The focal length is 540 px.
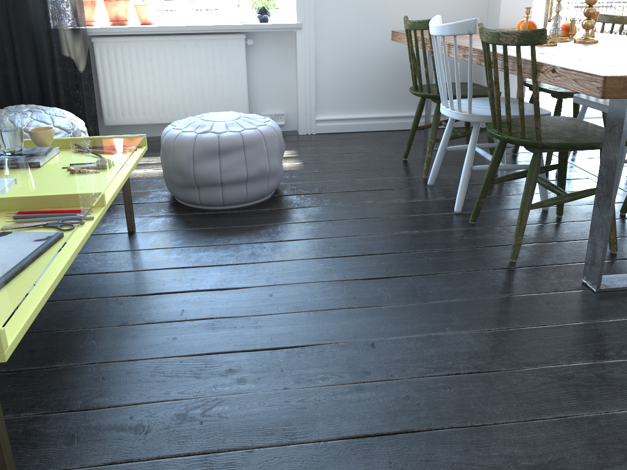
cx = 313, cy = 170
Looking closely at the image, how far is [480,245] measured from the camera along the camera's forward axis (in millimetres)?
2101

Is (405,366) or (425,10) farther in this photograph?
(425,10)

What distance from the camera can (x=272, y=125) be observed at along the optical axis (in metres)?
2.60

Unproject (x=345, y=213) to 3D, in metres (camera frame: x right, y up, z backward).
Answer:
(0.14, -0.19, -2.42)

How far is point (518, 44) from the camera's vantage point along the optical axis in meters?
1.76

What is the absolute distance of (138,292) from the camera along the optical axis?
5.91ft

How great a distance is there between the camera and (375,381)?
137cm

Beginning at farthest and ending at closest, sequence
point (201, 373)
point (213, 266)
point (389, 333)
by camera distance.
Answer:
point (213, 266)
point (389, 333)
point (201, 373)

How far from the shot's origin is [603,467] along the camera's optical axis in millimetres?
1105

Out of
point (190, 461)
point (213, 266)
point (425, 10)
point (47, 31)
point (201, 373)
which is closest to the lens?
point (190, 461)

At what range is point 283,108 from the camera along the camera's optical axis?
12.8 ft

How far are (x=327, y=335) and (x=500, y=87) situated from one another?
273 cm

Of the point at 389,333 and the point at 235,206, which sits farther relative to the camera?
the point at 235,206

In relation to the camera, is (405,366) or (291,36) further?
(291,36)

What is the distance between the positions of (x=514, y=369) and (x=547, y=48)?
1.42 m

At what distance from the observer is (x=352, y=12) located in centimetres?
366

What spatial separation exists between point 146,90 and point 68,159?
6.00m

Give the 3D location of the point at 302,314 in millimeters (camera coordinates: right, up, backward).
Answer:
(-33, -442, -1659)

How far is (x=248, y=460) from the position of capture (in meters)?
1.13

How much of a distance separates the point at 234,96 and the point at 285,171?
0.98 meters

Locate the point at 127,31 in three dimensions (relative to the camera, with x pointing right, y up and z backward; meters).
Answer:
(-1.21, 0.90, -3.49)

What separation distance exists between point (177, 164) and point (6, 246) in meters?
7.94

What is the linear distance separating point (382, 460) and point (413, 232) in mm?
1184
